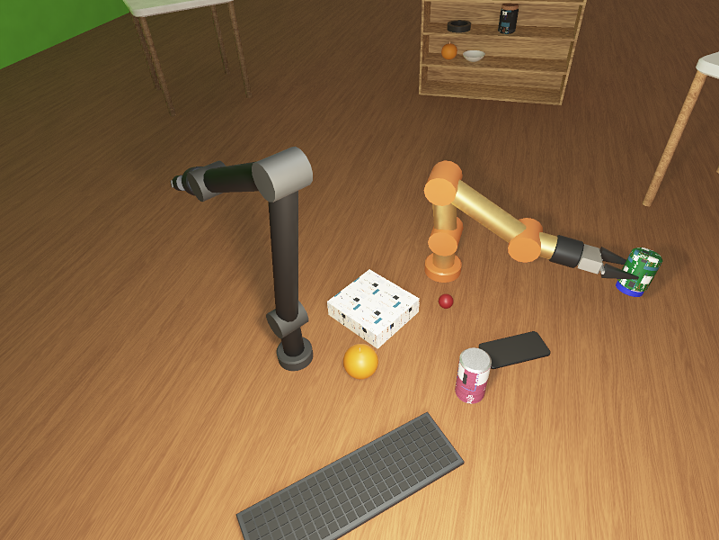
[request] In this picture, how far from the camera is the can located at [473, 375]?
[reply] 100 cm
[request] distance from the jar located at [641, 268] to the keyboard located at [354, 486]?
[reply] 83 cm
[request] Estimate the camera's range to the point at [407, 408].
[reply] 107 cm
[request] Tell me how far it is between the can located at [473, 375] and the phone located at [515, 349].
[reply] 22 cm
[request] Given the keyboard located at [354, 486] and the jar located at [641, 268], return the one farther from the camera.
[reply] the jar
